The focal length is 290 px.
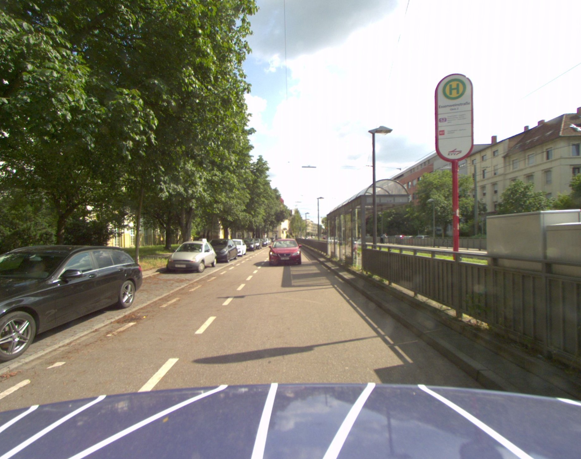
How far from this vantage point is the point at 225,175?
780 inches

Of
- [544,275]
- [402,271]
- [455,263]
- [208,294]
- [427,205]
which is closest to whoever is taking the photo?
[544,275]

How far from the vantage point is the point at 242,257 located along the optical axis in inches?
938

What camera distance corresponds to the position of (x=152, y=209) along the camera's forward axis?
1006 inches

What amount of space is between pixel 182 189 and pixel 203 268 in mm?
4608

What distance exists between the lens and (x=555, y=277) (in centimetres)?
280

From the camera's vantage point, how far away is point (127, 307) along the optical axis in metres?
6.47

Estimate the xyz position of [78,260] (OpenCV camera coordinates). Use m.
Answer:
(-4.08, 0.60, 5.26)

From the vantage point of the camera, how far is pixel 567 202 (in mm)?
29218

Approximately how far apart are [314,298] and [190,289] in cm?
458

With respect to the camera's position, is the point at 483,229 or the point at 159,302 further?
the point at 483,229

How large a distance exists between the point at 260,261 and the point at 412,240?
20.8m

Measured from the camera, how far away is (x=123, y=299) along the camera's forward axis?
247 inches

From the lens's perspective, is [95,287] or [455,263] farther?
[95,287]

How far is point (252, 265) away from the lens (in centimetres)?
1682

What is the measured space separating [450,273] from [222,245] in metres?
17.9

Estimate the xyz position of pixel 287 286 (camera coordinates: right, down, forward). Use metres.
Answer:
(-0.15, 1.92, 9.63)

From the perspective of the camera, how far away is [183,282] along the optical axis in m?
10.9

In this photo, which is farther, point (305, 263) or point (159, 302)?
point (305, 263)

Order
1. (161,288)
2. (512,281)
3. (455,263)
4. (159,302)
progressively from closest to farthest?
(512,281) → (455,263) → (159,302) → (161,288)

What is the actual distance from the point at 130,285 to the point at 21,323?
2872 mm

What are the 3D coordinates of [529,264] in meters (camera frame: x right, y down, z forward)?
(2.43, 0.36, 3.08)

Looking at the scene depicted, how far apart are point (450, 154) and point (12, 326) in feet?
22.3
